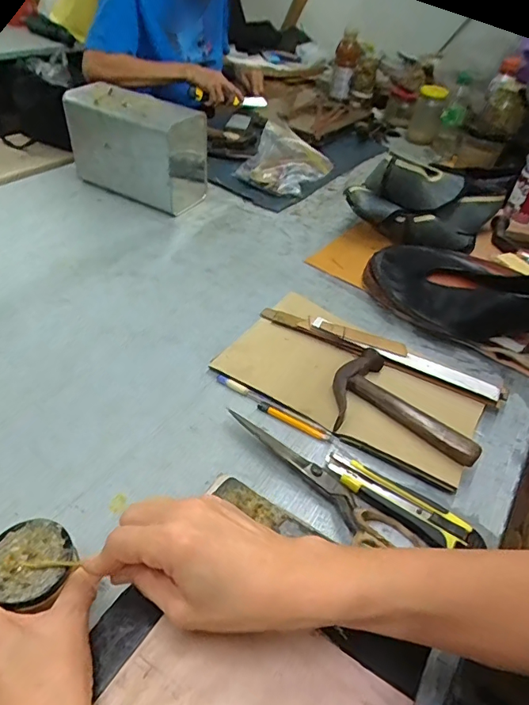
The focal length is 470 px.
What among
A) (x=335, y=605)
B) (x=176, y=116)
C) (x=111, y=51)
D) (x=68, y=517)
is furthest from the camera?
(x=111, y=51)

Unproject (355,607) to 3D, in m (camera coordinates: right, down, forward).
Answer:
(0.056, 0.156, 0.284)

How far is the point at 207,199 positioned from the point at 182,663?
80.5 cm

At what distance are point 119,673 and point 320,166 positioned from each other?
3.022 feet

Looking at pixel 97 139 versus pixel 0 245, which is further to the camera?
pixel 97 139

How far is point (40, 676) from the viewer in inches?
10.02

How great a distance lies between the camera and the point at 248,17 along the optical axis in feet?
5.953

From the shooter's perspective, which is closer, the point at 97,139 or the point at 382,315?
the point at 382,315

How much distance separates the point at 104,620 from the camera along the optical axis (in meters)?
0.324

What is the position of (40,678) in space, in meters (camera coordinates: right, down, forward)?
(-0.122, 0.177, 0.254)

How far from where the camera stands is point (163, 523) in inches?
11.30

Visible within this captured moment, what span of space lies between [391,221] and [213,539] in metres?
0.670

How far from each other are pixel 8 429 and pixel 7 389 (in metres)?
0.059

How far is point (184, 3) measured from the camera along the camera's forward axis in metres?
1.231

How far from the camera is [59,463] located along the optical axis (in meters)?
0.450

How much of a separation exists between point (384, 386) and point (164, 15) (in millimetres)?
1262

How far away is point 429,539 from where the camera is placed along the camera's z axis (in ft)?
1.397

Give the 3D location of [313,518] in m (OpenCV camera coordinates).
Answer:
(0.046, 0.156, 0.438)

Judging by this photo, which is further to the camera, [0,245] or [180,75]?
[180,75]

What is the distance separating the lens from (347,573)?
0.290 metres

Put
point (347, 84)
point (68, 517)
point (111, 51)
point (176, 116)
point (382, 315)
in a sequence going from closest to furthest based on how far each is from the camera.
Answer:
point (68, 517), point (382, 315), point (176, 116), point (111, 51), point (347, 84)

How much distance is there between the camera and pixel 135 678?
0.298 m

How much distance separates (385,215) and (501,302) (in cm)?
29.6
